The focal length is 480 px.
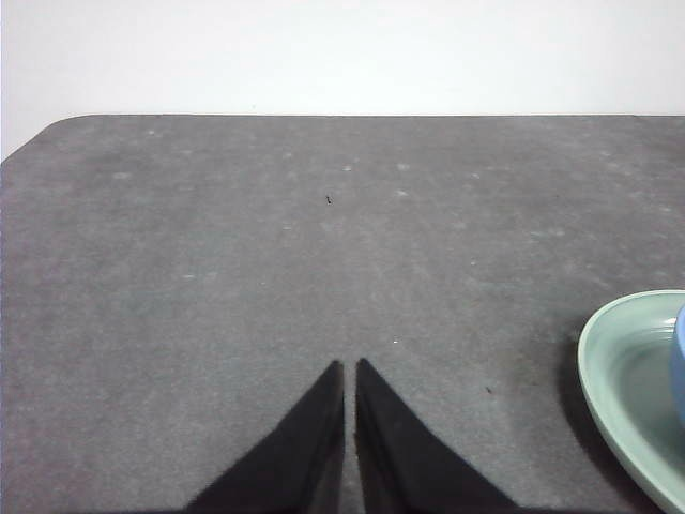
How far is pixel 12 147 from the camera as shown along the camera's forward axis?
0.681 m

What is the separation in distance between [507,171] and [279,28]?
0.353 m

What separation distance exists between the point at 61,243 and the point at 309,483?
0.394 m

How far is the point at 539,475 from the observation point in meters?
0.233

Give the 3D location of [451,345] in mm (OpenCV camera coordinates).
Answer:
(64, 56, 308)

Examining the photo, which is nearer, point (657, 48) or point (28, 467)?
point (28, 467)

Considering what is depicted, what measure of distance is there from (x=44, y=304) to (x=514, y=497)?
0.310m

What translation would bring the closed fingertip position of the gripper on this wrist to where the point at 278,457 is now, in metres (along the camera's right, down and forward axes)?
(-0.013, 0.003, -0.044)

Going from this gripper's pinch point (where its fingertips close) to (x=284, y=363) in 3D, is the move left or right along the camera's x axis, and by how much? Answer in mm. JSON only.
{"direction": "left", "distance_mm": 41}

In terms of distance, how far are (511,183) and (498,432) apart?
0.341 metres

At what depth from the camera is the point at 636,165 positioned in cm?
59.0

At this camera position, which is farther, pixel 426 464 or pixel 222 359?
pixel 222 359

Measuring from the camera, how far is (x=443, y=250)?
40.8 cm

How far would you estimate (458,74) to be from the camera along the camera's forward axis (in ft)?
2.319

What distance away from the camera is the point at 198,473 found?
9.02 inches

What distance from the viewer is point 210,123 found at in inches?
26.13

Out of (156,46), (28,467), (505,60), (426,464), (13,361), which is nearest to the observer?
(426,464)

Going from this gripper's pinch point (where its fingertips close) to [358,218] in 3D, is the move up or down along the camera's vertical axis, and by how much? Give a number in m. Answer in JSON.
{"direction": "up", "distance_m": 0.065}

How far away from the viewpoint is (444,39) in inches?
26.72

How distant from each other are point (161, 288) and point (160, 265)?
0.032 m

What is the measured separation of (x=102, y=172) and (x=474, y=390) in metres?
0.437

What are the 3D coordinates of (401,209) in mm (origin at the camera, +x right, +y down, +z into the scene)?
(50, -47, 468)

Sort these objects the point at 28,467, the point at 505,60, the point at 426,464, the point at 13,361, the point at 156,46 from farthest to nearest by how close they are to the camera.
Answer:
the point at 505,60 > the point at 156,46 > the point at 13,361 > the point at 28,467 > the point at 426,464

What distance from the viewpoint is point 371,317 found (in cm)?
32.9

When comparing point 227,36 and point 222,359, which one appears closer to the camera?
point 222,359

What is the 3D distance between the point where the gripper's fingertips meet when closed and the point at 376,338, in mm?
190

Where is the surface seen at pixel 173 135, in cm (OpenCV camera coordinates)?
(-22.3, -15.5, 61.7)
